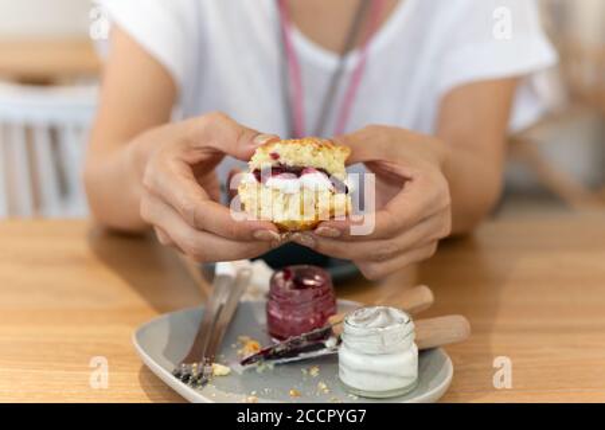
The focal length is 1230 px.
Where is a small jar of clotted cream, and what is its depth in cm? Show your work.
Pixel: (378, 352)
Edges: (375, 307), (381, 397)
Size in the image = √((381 - 375)² + (397 - 307)²) = 90 px
Real size ≈ 5.4 cm
Depth = focal length × real size / size in the image = 1230 × 5.4 / 90 = 73.8 cm
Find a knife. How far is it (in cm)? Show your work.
Pixel: (331, 339)
Edges: (239, 363), (468, 325)
Size in the image = √((468 - 239)² + (363 - 325)²) = 232 px
Real size ≈ 14.6 cm
Depth = focal length × real size / size in the image = 1230 × 14.6 / 232 = 77.4 cm
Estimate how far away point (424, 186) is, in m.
0.791
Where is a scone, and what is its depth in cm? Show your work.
Pixel: (296, 183)
Edges: (238, 192), (346, 175)
Size in the image = √((346 - 238)² + (192 - 175)²) = 109 px
Real size ≈ 6.9 cm
Depth = focal length × real size / size in the image = 1230 × 6.9 / 109 = 77.9 cm
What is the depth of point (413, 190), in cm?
78.8
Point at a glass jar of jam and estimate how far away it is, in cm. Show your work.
Pixel: (299, 301)
Edges: (270, 335), (324, 270)
Size in the image = √((324 - 270)² + (335 - 270)²) = 85 px
Real size ≈ 5.6 cm
Depth = focal length × real size / size in the image = 1230 × 5.6 / 85 = 81.0 cm
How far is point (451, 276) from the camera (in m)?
0.957
